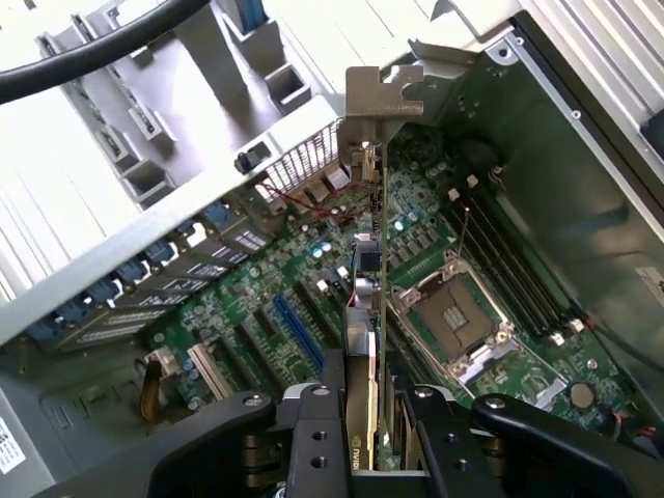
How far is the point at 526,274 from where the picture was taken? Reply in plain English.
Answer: From the lens, the point at 526,274 is about 35.1 cm away.
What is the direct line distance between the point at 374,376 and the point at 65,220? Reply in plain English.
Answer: The 3D distance between the point at 374,376 and the point at 65,220 comes to 37.0 cm.
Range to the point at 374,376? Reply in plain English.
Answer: In this image, the depth of the point at 374,376 is roughly 14.1 cm.
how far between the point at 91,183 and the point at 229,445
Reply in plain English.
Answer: The segment joining the point at 91,183 and the point at 229,445 has a length of 37.9 cm.
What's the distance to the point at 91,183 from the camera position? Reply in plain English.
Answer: The distance between the lens and the point at 91,183 is 39.0 cm.
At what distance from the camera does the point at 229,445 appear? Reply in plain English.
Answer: The distance between the lens and the point at 229,445 is 9.3 cm.
